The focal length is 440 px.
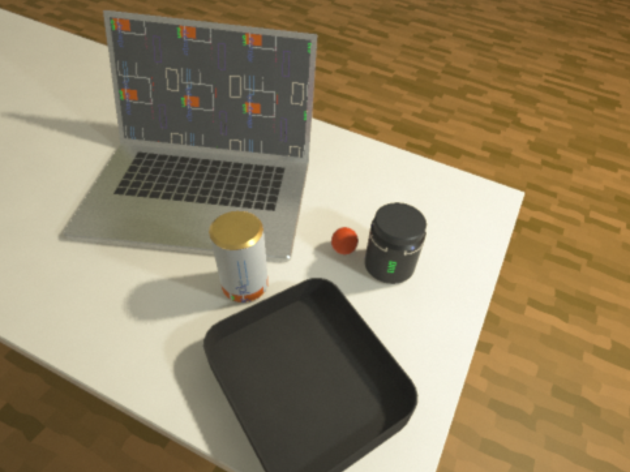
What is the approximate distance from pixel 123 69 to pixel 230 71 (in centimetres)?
18.1

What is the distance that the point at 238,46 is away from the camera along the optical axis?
0.752m

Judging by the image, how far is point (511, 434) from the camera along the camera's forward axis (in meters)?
1.082

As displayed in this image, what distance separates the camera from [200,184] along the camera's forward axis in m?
0.766

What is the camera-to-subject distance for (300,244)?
2.293ft

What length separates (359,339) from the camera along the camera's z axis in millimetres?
583

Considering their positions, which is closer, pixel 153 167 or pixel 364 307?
pixel 364 307

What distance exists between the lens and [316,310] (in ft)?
2.008

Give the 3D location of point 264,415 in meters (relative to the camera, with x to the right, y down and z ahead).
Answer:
(-0.060, 0.212, 0.512)

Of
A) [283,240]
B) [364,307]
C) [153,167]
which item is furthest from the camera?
[153,167]

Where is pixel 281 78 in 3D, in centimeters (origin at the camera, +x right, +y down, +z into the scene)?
(-5.6, -26.3, 76.5)

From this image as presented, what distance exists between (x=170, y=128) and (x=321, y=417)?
0.573m

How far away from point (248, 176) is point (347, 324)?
0.332 metres

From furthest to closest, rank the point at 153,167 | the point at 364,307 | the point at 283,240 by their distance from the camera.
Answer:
1. the point at 153,167
2. the point at 283,240
3. the point at 364,307

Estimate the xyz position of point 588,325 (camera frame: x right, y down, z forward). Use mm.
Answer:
(863, 281, 1313)

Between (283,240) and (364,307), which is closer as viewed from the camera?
(364,307)

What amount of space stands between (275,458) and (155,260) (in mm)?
343

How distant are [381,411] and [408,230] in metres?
0.236

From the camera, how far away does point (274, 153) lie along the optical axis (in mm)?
815

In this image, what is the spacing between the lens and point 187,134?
2.681 ft

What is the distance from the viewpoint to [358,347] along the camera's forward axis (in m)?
0.575

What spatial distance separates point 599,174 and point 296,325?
70.65 inches
